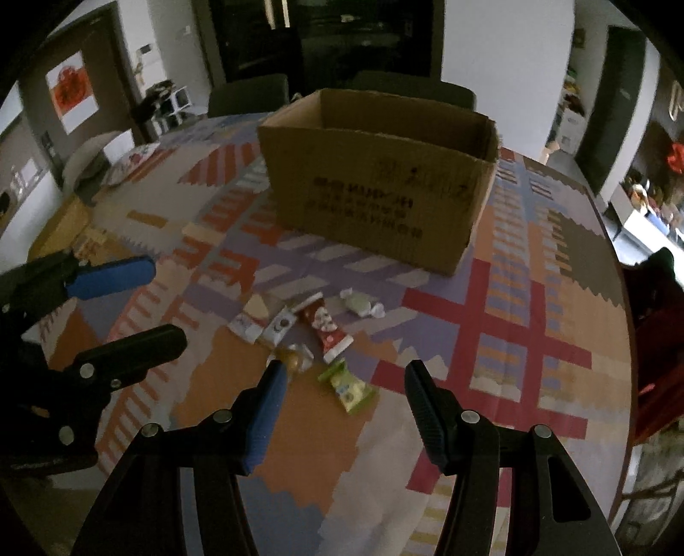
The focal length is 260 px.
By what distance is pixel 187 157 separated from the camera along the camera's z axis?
1.782 ft

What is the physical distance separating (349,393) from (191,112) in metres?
2.206

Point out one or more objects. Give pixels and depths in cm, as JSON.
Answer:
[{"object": "green packet", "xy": [348, 387], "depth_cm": 22.1}]

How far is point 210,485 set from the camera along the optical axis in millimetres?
48

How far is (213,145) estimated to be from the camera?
55.8 centimetres

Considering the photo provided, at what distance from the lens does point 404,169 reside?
198 millimetres

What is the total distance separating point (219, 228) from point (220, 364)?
0.706 ft

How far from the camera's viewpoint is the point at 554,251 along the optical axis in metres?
0.303

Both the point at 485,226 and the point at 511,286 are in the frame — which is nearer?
the point at 511,286

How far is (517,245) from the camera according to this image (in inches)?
12.25

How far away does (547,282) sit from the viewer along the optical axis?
27.6 cm

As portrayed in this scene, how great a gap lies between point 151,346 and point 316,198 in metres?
0.230

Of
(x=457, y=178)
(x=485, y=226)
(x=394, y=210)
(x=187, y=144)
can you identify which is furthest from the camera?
(x=187, y=144)

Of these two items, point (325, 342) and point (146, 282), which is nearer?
point (146, 282)

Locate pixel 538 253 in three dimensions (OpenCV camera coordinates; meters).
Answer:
(0.275, -0.059, 0.302)

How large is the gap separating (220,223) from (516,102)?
1.380m

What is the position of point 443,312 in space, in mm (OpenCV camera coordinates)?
(104, 18, 266)

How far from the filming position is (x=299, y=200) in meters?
0.287
